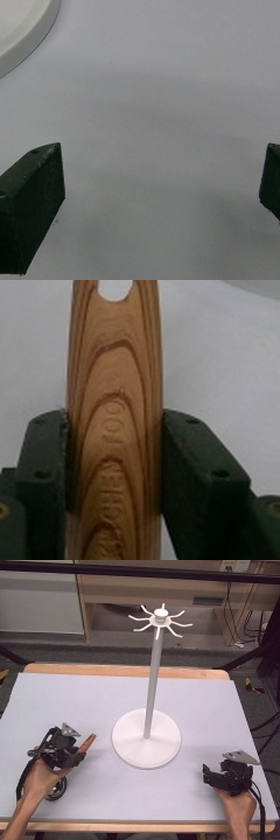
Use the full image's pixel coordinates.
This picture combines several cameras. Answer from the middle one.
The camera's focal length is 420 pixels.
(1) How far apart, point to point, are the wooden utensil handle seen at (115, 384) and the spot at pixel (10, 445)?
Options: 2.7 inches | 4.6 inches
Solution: 2.7 inches
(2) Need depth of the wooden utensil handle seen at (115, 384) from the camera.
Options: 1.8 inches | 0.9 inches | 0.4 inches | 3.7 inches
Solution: 3.7 inches
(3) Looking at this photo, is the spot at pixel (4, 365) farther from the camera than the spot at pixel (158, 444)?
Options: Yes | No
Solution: Yes
